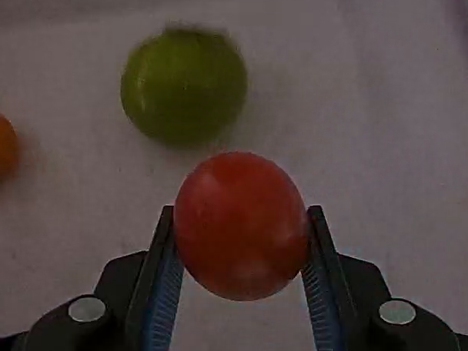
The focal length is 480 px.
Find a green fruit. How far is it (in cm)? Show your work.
Location: (185, 78)
Opposite edges: (121, 86), (246, 86)
Size in the image = 246 - 121 = 125 px
True size ≈ 6.1 cm
Distance = focal length × true size / size in the image = 480 × 6.1 / 125 = 23.4 cm
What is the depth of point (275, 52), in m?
0.271
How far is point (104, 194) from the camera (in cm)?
24.5
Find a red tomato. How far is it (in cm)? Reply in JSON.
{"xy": [240, 214], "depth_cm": 9.5}
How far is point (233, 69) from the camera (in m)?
0.220
